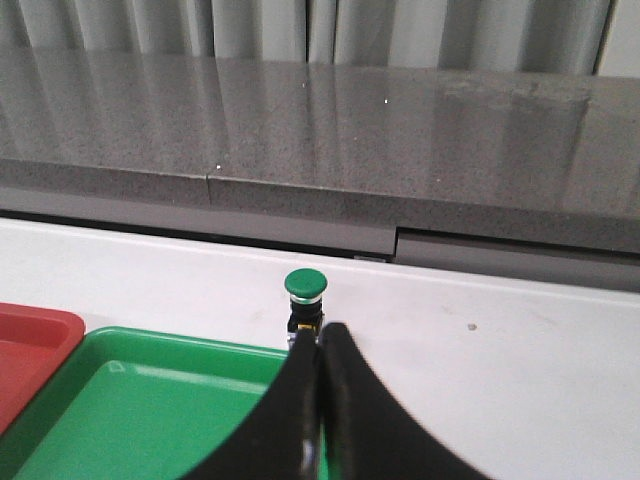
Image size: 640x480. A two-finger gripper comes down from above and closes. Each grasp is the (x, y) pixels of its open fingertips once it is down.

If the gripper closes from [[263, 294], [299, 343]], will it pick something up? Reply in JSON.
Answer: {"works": false, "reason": "slips"}

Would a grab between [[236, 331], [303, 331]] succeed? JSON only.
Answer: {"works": false, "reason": "slips"}

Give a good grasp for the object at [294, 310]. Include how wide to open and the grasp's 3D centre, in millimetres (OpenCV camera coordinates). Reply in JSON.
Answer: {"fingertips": [[274, 306], [337, 306]], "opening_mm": 58, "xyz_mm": [-10, 72, 454]}

